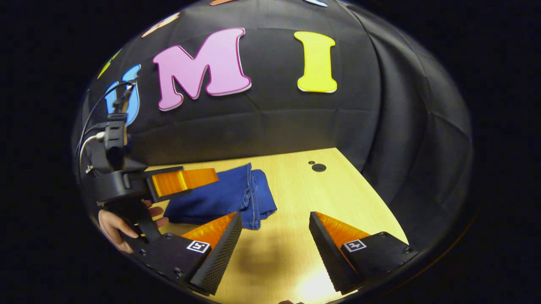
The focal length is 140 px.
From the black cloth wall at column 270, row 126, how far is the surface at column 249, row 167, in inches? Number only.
7.1

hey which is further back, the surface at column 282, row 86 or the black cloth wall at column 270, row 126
black cloth wall at column 270, row 126

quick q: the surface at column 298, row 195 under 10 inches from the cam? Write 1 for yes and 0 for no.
0

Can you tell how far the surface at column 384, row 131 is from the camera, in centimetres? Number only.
45.1

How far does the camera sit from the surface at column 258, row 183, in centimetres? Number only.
38.1

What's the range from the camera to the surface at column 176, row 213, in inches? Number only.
11.7

